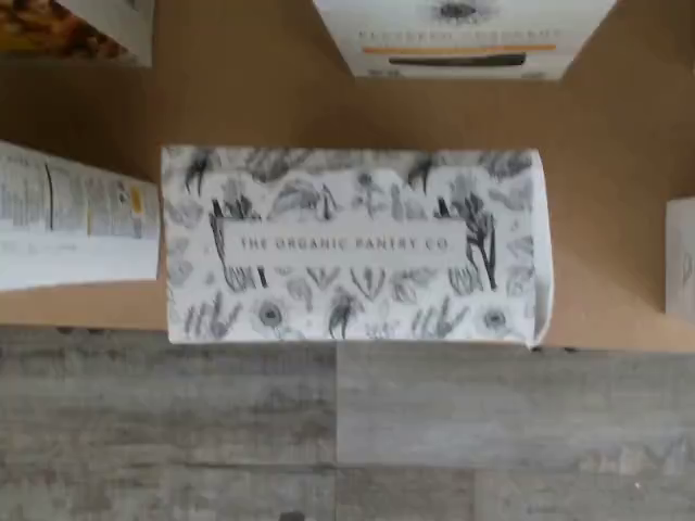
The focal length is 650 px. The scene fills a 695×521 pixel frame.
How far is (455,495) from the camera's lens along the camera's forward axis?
1.508 ft

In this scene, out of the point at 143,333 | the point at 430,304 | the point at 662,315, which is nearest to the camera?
the point at 430,304

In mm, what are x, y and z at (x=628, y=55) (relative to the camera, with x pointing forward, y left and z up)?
(372, -153, 122)

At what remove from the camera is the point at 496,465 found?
45.6cm

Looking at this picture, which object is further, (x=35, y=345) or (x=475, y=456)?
(x=35, y=345)

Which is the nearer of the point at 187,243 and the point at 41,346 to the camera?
the point at 187,243

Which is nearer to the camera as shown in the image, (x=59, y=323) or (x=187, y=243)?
(x=187, y=243)

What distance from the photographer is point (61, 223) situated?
0.944ft

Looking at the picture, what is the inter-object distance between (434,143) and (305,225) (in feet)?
0.653

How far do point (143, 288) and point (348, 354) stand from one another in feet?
0.486

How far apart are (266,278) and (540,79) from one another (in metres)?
0.243

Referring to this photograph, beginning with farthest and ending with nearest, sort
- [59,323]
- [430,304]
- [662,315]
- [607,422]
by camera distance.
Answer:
[607,422] > [59,323] > [662,315] > [430,304]

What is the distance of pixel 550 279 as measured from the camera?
0.200 metres

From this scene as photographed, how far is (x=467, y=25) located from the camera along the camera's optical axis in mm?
288

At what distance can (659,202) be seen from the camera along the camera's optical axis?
1.219 ft

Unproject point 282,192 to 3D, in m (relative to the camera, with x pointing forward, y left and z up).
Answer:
(0.203, 0.023, 0.025)

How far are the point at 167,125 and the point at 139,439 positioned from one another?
0.233 m

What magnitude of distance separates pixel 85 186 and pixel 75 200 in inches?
0.52

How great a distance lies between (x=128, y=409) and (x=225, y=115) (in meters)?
0.233

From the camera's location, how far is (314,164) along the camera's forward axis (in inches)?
7.99

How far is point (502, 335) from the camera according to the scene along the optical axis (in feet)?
0.665

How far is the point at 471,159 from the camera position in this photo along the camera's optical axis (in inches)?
7.70

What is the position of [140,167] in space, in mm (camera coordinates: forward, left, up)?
(400, 132, 64)
